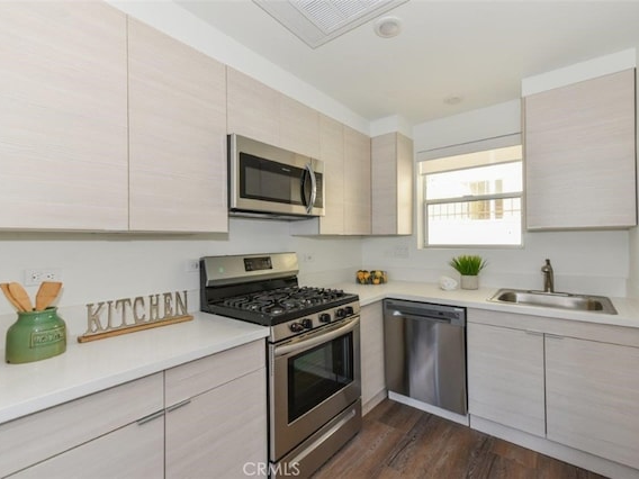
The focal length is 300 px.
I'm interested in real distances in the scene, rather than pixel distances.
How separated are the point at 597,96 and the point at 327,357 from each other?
2394 millimetres

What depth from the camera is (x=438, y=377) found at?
2.24 m

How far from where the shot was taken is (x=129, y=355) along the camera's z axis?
123 cm

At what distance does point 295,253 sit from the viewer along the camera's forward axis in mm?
2525

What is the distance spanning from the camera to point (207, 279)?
189 cm

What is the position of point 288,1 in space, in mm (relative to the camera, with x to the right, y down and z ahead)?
(-147, -1157, 1491)

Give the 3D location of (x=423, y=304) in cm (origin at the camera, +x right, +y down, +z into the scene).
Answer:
(80, 50, 231)

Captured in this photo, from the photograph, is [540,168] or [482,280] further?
[482,280]

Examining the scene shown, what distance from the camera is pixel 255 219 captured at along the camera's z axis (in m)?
2.32

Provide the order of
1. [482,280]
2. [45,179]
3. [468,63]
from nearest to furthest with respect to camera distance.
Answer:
1. [45,179]
2. [468,63]
3. [482,280]

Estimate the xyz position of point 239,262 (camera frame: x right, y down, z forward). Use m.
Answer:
(-0.54, 0.15, 2.09)

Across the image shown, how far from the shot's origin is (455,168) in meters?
2.93

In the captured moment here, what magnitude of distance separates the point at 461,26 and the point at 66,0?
1.82 m

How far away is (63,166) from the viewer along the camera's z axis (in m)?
1.20

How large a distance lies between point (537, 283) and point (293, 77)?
2.51m

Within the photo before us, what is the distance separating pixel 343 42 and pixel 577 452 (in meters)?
2.82

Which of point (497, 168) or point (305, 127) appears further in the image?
point (497, 168)

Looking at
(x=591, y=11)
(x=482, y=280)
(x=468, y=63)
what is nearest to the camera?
(x=591, y=11)

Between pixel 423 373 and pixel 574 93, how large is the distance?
2.22 m

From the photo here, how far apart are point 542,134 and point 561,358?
4.84 ft

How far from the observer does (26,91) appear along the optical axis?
1.11 m

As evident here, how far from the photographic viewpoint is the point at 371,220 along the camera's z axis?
2977 mm

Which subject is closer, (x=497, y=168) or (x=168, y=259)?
(x=168, y=259)
